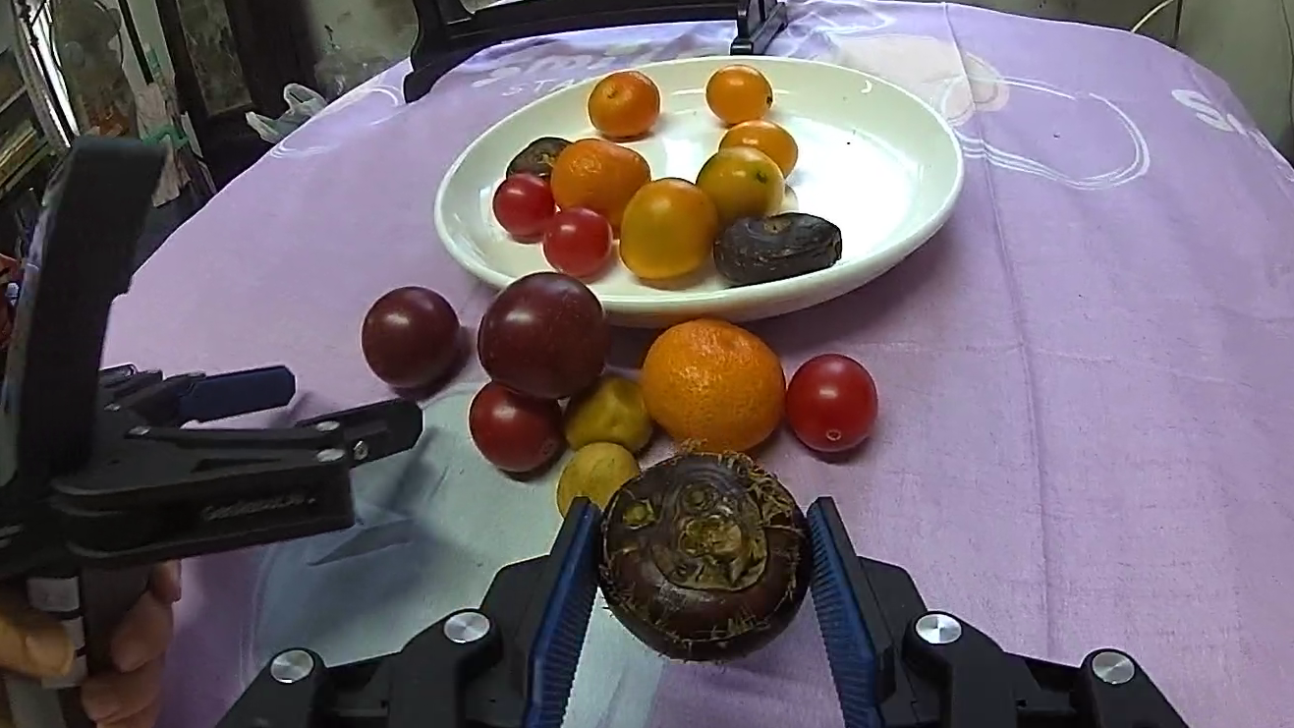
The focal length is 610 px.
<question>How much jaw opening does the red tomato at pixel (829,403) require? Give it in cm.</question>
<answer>Approximately 2.7 centimeters.</answer>
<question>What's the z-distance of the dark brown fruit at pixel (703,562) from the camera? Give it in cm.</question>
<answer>Approximately 10.1 centimeters.</answer>
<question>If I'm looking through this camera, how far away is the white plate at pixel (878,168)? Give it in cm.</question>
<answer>Approximately 29.3 centimeters.</answer>
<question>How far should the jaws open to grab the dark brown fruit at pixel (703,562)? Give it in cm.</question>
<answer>Approximately 3.9 centimeters.</answer>
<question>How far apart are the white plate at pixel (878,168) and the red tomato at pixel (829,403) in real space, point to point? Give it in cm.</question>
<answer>Approximately 17.2 centimeters.</answer>
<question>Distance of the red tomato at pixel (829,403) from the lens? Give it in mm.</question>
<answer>Approximately 174 millimeters.</answer>
